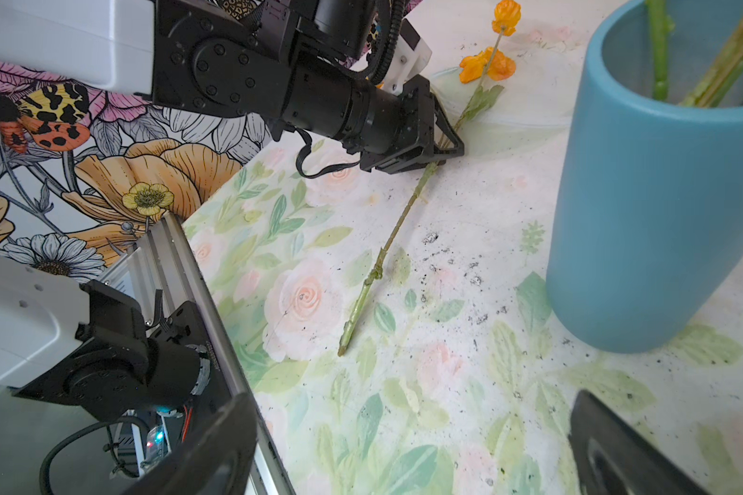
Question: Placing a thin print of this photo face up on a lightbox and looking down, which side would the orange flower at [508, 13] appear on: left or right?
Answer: right

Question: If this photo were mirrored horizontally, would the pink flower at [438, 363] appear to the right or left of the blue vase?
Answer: right

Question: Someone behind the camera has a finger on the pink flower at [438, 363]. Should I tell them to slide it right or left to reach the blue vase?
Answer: right

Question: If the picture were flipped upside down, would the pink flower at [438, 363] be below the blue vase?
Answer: no

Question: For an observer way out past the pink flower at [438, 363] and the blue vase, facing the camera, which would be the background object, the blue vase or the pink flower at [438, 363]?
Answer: the blue vase

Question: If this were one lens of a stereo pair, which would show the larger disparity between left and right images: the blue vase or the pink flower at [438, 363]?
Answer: the blue vase

